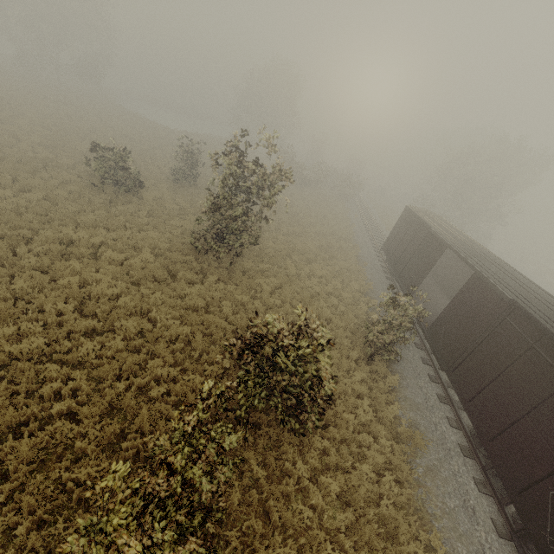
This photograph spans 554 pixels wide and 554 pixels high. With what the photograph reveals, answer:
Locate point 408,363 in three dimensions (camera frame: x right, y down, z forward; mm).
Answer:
(5999, 3940, 12672)

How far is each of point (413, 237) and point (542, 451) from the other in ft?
42.1

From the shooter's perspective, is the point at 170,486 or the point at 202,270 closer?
the point at 170,486

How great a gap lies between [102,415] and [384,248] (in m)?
20.1

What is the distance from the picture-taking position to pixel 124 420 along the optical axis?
7.27m

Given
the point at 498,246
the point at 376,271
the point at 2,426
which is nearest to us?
the point at 2,426

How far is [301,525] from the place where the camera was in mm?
6527

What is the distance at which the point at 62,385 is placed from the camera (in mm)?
7238

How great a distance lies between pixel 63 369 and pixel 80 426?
5.87 ft

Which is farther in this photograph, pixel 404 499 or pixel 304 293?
pixel 304 293

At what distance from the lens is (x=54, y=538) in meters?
5.20

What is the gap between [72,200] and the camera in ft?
49.6

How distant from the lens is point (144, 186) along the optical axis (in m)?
18.8

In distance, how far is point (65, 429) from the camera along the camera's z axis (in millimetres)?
6195

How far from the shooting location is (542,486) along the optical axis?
21.5 feet

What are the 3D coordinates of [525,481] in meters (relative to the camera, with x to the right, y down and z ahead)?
(6.19, 5.09, 6.89)

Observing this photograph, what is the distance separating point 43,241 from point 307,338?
11.9 metres

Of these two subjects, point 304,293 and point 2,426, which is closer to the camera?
point 2,426

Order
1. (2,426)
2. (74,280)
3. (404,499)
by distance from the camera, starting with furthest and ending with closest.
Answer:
(74,280)
(404,499)
(2,426)
